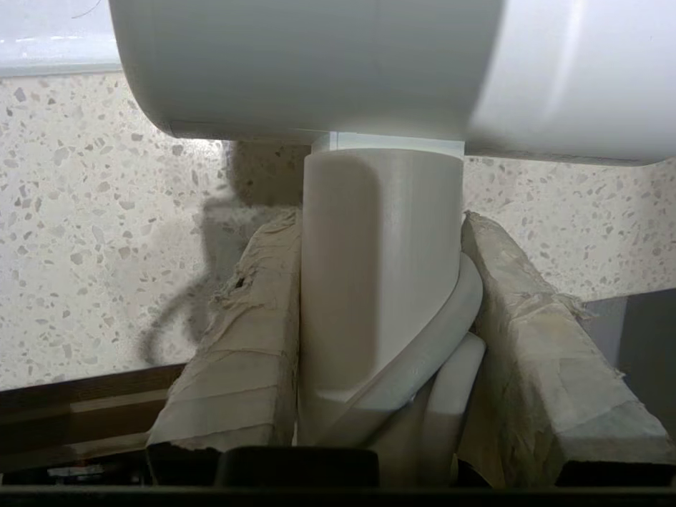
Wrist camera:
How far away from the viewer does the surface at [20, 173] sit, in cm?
19.1 centimeters

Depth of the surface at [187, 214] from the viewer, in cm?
21.2 centimeters

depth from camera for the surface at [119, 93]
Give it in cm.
18.8 centimeters

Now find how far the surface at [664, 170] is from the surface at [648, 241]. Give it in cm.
3.9 centimeters

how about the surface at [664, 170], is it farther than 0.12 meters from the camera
yes

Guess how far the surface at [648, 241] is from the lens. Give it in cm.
24.7 centimeters

